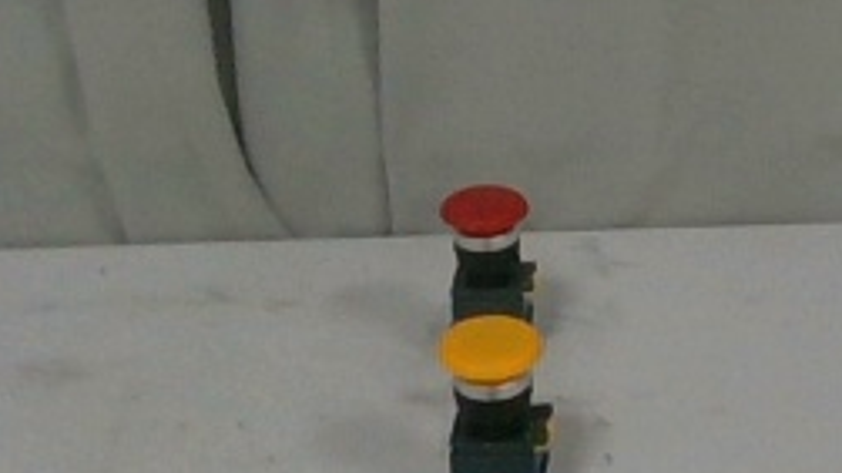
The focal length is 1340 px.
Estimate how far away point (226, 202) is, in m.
0.693
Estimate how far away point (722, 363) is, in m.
0.600
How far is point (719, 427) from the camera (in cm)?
56.1
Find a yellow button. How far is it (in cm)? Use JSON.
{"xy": [488, 350], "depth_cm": 48.6}
